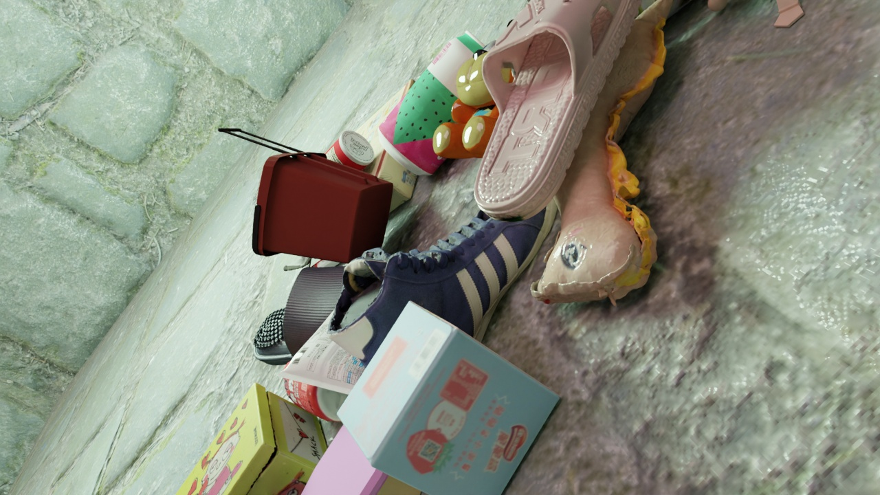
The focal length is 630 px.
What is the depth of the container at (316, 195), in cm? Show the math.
Edges: (219, 131), (381, 179)
True span ~ 20.0 cm
Span in the image = sqrt((381 - 219)**2 + (179 - 131)**2) = 169 px
Distance = focal length * true span / span in the image = 630 * 20.0 / 169 = 74.6 cm
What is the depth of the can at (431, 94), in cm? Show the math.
Edges: (482, 45), (392, 157)
True span ~ 17.3 cm
Span in the image = sqrt((482 - 392)**2 + (157 - 45)**2) = 144 px
Distance = focal length * true span / span in the image = 630 * 17.3 / 144 = 75.7 cm
